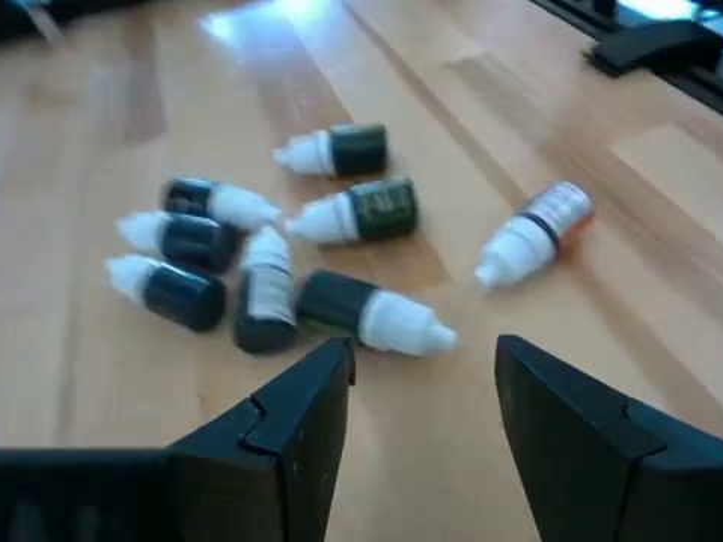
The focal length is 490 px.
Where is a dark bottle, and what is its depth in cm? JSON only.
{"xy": [265, 328], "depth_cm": 14.4}
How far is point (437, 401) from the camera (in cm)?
13.8
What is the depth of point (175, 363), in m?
0.16
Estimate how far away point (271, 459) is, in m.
0.06
